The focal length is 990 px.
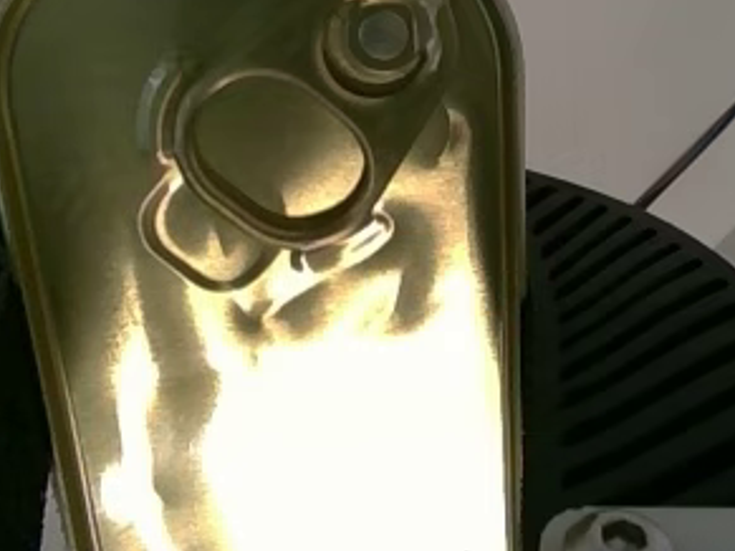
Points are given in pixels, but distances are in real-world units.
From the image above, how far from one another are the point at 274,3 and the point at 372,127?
16 millimetres

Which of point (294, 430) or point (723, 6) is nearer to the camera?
point (294, 430)

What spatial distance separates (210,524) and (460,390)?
0.032 meters

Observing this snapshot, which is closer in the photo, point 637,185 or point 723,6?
point 723,6

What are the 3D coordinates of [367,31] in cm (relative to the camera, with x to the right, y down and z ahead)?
(0.0, -2.4, 9.4)

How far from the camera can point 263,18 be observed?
9.4 centimetres

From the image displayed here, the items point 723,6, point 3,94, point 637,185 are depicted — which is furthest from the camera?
point 637,185

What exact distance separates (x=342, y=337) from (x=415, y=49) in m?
0.031

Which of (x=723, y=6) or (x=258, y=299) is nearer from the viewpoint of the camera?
(x=258, y=299)

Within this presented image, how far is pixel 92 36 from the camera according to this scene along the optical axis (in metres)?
0.093

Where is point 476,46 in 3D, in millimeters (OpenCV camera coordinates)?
(11, -22, 95)

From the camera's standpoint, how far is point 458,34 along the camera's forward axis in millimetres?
95

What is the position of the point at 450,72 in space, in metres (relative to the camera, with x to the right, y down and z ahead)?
(0.008, -0.020, 0.096)

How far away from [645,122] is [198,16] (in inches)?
21.08

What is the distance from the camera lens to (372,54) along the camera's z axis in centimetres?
9.5

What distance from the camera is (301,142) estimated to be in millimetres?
98

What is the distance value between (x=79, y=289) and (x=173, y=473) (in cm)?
2.3

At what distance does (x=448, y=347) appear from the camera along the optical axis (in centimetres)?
10.6

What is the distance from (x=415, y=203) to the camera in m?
0.101

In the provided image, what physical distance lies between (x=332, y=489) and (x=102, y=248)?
36 millimetres

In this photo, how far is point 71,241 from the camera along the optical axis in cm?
10.0

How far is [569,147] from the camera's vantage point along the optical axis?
1.786 feet

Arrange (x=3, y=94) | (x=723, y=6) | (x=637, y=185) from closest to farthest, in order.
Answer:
1. (x=3, y=94)
2. (x=723, y=6)
3. (x=637, y=185)
